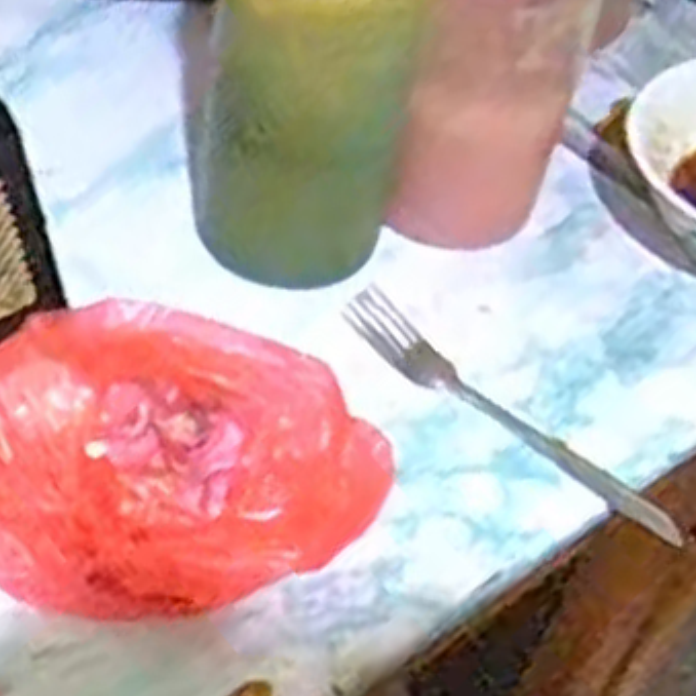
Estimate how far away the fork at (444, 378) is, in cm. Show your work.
Opposite edges: (352, 299), (673, 547)
Actual span: about 17.6 cm
Apparent span = sqrt((673 - 352)^2 + (547 - 299)^2) = 406 px
Focal length: about 1440 px
Depth = focal length * actual span / apparent span = 1440 * 17.6 / 406 = 62.4 cm
